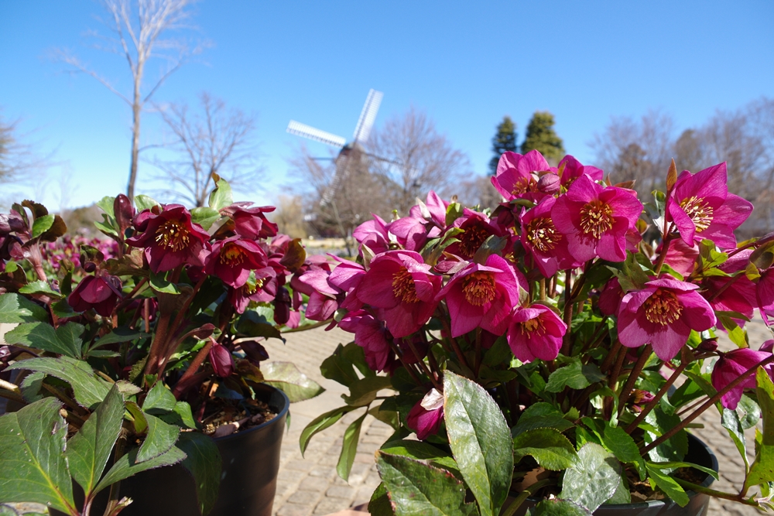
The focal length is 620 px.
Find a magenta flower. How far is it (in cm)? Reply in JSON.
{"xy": [663, 316], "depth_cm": 48.6}
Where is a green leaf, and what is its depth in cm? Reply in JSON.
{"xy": [95, 441], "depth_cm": 47.7}
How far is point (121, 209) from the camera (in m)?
0.540
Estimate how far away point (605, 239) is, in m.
0.487
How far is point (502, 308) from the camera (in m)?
0.487
